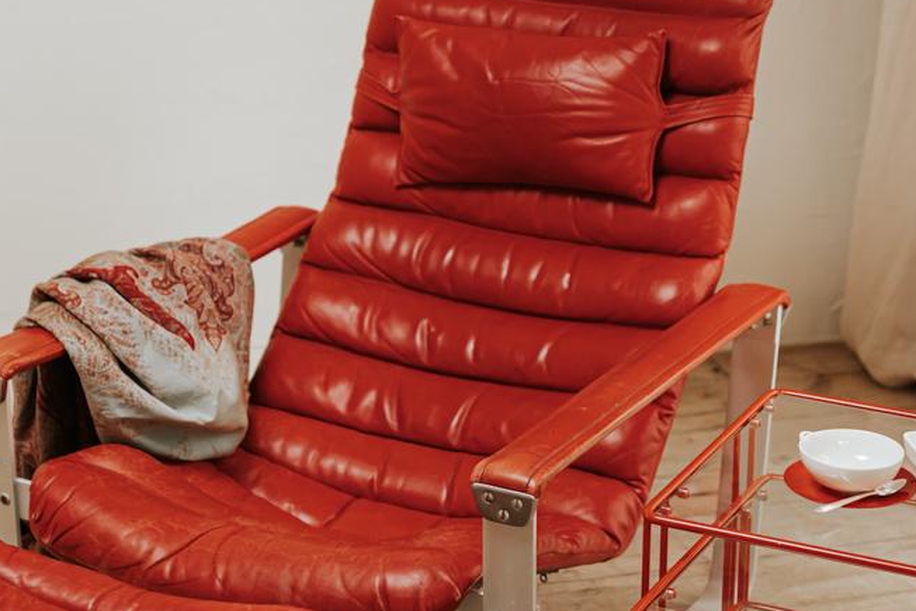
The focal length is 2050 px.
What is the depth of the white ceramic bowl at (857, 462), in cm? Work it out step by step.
Opposite edges: (798, 457), (904, 457)
True size ≈ 11.6 cm
Size in the image = 904 - 798 = 106 px
Depth = focal length · true size / size in the image = 2050 · 11.6 / 106 = 224.3 cm
